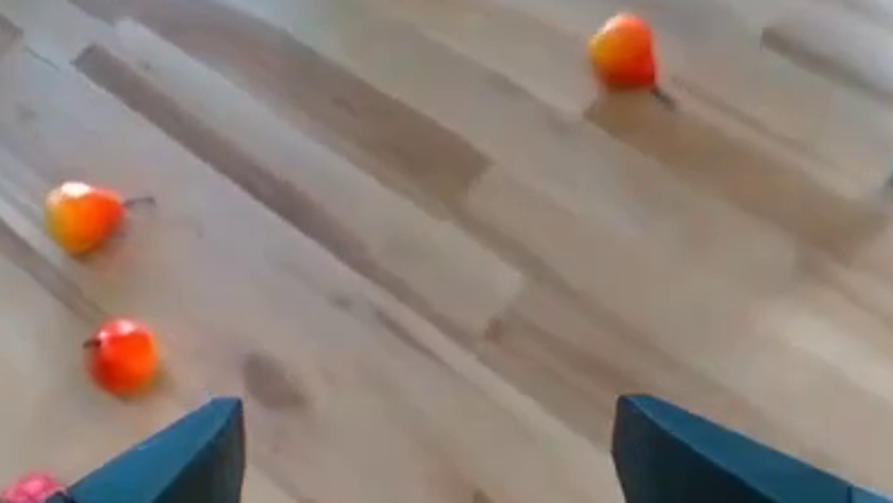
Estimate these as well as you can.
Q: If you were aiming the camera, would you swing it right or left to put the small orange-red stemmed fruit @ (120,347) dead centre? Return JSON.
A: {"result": "left"}
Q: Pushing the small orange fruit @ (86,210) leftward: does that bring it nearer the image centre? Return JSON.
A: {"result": "no"}
